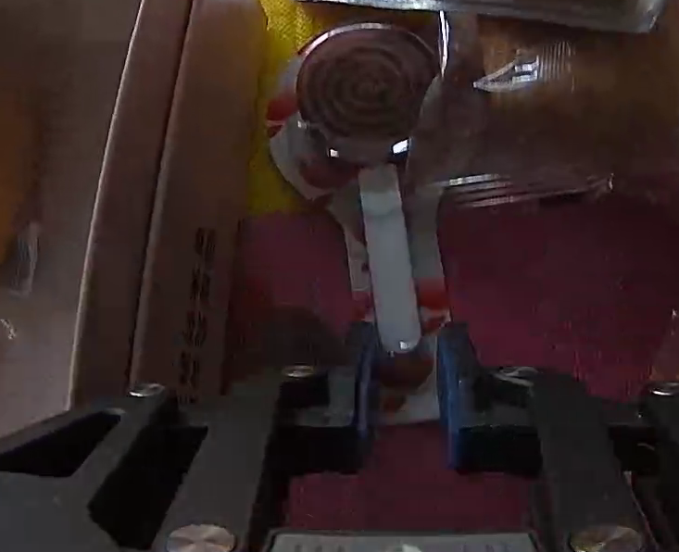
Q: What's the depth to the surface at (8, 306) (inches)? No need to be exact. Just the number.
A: 8
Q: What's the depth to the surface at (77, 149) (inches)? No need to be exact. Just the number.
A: 8
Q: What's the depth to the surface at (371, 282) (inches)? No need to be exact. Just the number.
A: 7
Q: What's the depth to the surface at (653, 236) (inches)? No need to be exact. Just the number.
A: 7
